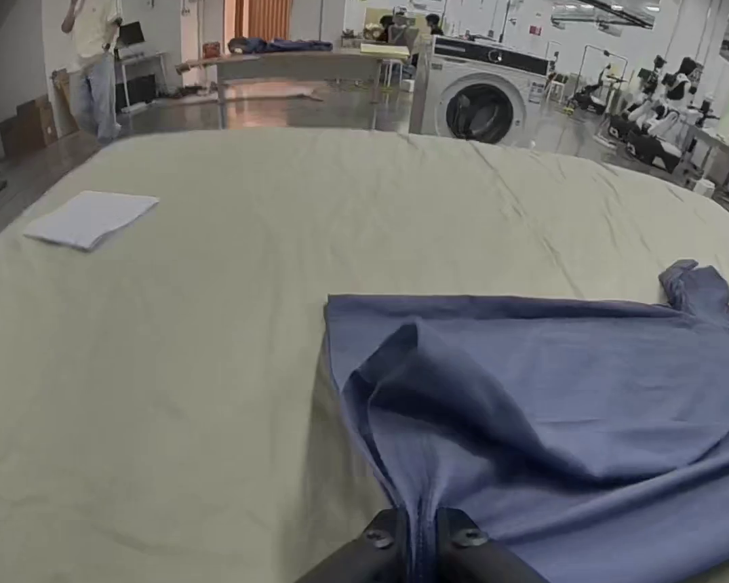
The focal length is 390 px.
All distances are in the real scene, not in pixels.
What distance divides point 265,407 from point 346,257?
0.721 ft

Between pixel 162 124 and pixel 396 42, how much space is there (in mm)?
3679

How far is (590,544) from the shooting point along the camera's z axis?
0.445ft

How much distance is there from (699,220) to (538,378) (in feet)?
3.018

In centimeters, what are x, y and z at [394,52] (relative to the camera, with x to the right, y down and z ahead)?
(9.6, -105.6, 149.9)

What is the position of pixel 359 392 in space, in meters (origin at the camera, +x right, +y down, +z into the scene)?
(-0.004, 0.070, 0.262)

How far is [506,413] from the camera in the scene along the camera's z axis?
187mm

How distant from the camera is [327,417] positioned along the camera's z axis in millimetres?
282

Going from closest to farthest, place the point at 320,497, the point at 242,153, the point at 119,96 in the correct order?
the point at 320,497
the point at 242,153
the point at 119,96

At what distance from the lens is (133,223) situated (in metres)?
0.510

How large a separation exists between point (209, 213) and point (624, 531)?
587 mm

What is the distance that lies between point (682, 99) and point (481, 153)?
4.718m

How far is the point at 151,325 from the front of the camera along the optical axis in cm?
35.1

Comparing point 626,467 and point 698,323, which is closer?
point 626,467

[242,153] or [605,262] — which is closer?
[605,262]

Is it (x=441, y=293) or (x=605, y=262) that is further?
(x=605, y=262)

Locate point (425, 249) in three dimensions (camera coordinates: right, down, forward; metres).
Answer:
(0.076, -0.053, 0.480)

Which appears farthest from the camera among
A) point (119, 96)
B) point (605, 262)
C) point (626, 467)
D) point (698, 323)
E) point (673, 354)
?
point (119, 96)

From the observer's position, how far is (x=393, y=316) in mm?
354

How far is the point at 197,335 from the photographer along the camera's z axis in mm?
343

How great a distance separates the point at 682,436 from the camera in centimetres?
17.9

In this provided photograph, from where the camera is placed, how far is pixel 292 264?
1.435ft

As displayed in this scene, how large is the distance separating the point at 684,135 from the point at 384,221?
18.695ft
